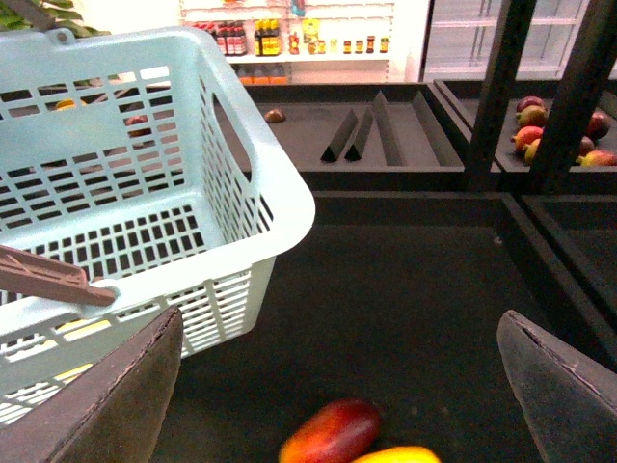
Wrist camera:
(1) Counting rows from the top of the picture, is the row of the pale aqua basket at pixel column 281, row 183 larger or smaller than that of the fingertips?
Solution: Smaller
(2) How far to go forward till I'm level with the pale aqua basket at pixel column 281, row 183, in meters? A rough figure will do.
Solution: 0.15
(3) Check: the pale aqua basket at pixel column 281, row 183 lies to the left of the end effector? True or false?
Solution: True
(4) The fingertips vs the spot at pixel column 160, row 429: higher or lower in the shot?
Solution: Higher
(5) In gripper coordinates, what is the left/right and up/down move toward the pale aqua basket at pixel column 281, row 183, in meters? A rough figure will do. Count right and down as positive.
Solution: (-0.03, 0.02)
